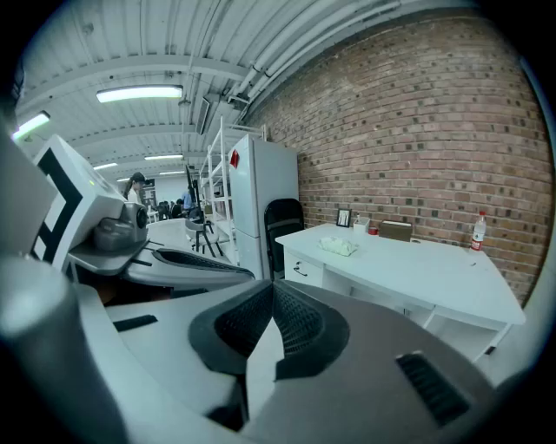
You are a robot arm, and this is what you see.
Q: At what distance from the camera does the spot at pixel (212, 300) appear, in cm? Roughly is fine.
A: 6 centimetres
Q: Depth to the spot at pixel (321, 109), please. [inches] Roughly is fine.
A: 39 inches
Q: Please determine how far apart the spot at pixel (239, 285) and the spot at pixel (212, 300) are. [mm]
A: 33 millimetres
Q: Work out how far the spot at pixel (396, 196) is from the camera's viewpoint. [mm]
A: 692 millimetres
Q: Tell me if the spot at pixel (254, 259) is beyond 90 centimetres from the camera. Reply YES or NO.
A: YES
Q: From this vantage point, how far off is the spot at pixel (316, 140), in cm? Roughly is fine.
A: 111 centimetres
